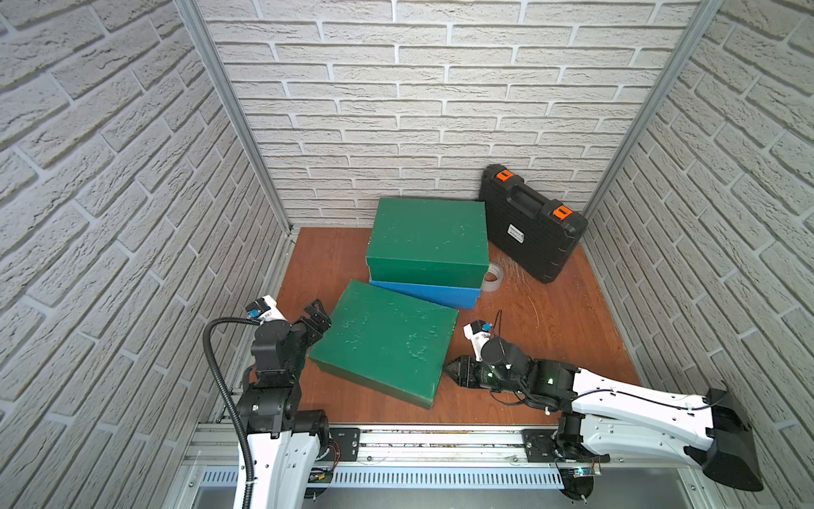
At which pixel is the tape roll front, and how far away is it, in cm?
(492, 285), 104.7 cm
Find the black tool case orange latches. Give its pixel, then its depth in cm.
(524, 224), 99.2 cm
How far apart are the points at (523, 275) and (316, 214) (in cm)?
82.7
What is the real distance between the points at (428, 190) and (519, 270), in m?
0.440
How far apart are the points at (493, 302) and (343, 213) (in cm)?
68.1
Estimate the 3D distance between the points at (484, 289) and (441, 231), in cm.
28.9
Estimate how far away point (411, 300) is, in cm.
89.8
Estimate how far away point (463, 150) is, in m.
1.026
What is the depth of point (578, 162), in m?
1.054
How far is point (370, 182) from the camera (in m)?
1.121
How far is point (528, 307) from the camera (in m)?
1.014
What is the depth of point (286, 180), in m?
1.108
